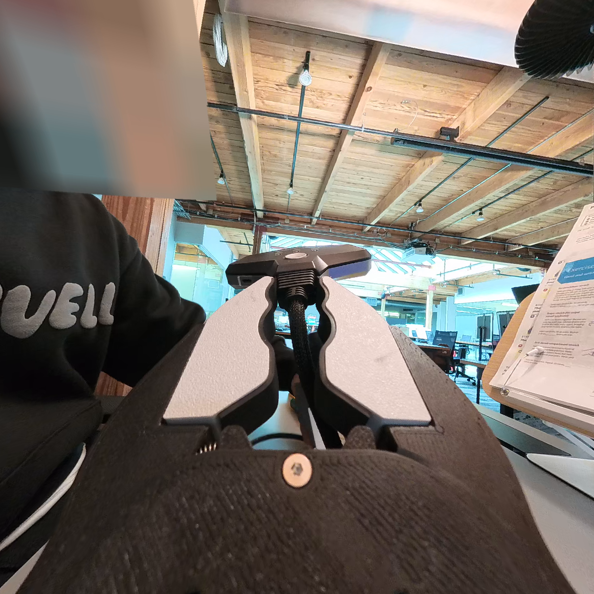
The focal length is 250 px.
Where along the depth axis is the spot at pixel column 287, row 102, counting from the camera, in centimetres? 290.6 cm
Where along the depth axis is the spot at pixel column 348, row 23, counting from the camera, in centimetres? 121.9 cm
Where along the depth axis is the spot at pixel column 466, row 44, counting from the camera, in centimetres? 129.2 cm
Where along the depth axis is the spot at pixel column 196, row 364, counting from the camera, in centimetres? 7.8 cm
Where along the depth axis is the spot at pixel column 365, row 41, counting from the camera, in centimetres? 222.3 cm
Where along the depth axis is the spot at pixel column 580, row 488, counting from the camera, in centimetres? 32.7 cm
